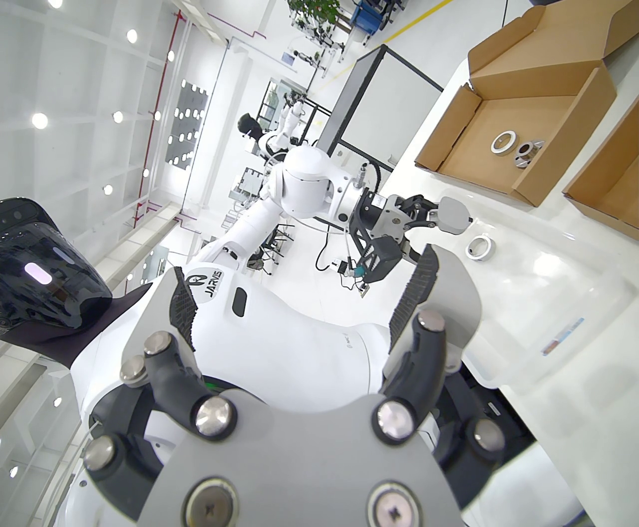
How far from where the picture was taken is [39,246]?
336mm

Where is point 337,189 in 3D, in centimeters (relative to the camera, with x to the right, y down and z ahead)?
(4.6, -10.0, 35.1)

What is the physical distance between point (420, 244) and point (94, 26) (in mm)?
5660

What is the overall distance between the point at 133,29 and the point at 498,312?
21.304 ft

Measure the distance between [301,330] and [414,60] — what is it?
11.023 ft

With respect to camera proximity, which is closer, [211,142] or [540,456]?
[540,456]

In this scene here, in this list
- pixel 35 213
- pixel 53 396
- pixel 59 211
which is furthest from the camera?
pixel 59 211

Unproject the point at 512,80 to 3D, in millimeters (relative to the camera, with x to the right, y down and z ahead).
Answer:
(427, -362, 437)

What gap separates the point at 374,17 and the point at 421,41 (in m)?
1.61

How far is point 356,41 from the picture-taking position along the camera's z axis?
13.430ft

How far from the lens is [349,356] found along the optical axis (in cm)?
44.8

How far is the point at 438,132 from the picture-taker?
0.59 metres

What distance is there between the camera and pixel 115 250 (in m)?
5.53

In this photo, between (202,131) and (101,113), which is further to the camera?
(202,131)

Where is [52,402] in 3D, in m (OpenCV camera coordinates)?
(-3.948, 2.278, 3.526)

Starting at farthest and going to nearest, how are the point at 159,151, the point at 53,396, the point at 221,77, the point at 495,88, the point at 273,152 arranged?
the point at 159,151
the point at 221,77
the point at 53,396
the point at 273,152
the point at 495,88

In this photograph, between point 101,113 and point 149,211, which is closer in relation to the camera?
point 101,113

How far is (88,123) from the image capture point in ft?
13.26

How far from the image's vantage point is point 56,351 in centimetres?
34.4

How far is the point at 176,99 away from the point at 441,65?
5.66m

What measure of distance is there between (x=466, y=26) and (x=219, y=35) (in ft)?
16.74

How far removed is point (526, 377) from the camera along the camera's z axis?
12.15 inches

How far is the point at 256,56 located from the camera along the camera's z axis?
4.94m
